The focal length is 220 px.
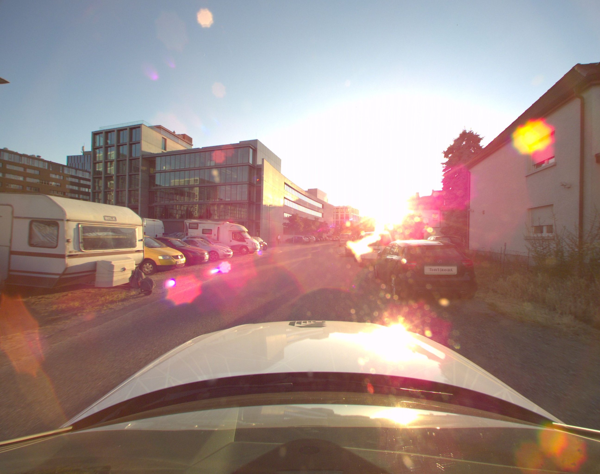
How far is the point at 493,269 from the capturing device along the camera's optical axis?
26.5 ft

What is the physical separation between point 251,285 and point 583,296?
8050mm

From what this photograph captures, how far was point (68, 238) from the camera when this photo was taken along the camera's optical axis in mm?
4858

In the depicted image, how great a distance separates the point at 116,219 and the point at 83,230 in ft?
2.84

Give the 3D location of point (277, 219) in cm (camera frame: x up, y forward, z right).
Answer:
(336, 4836, -567)

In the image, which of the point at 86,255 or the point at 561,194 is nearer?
the point at 86,255

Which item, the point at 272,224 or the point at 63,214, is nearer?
the point at 63,214

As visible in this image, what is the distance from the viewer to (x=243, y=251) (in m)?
18.7

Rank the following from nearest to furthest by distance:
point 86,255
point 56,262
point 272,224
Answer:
point 56,262, point 86,255, point 272,224

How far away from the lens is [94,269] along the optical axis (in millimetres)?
5429

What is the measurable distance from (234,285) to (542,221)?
468 inches

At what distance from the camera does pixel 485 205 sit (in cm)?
1293

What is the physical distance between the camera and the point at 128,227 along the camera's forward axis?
638 cm

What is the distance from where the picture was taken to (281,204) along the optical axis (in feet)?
166

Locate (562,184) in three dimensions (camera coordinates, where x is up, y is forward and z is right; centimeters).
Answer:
(168, 754, 869)

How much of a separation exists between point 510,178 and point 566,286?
25.2 ft

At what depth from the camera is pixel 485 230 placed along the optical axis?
1281 cm

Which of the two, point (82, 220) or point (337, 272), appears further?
point (337, 272)

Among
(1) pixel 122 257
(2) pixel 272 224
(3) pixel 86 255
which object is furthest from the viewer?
(2) pixel 272 224

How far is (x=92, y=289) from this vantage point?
554 centimetres

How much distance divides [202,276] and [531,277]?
34.8 feet

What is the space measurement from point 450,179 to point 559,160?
11.6m

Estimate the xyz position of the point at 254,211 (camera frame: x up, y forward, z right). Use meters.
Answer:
(4.67, 43.41, -9.64)
